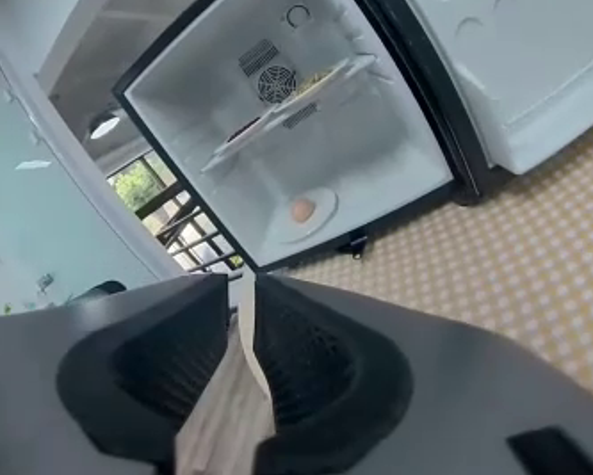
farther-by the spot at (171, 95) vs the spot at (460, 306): 117 mm.
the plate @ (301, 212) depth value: 556 mm.
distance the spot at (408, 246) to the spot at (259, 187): 357 mm.
